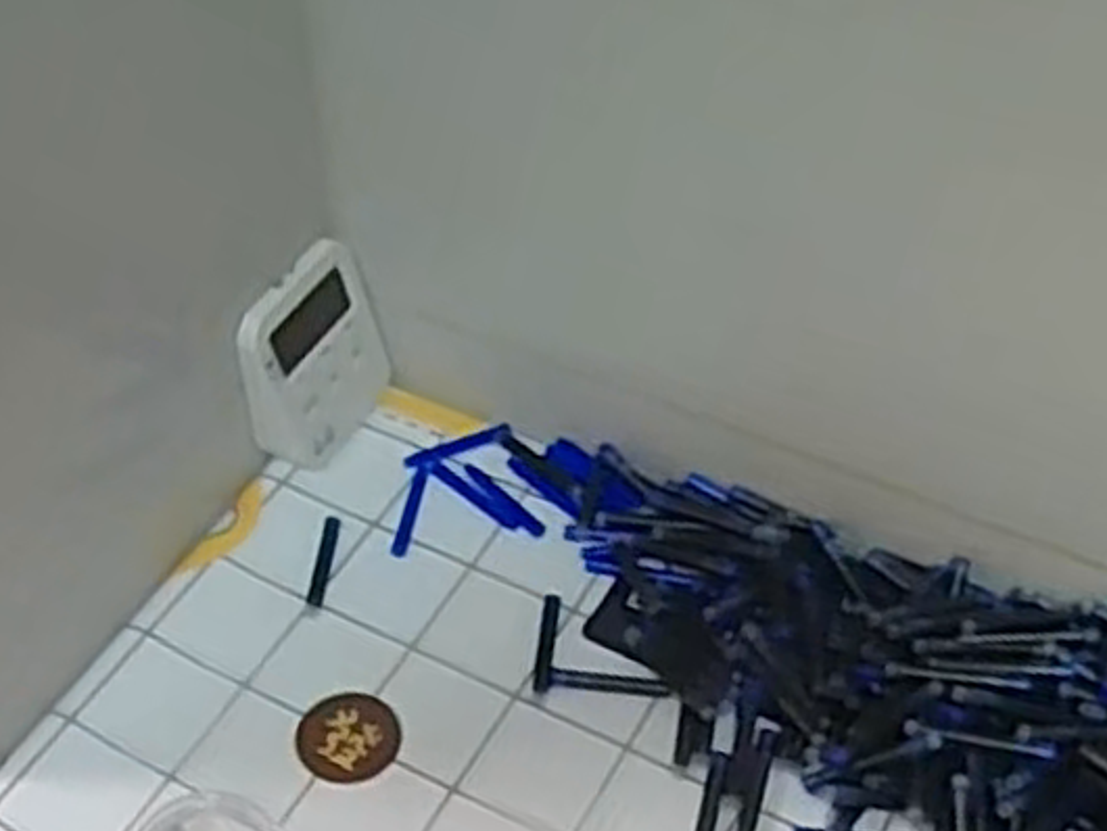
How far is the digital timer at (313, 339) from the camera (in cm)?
62.6
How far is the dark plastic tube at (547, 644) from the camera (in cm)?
57.6
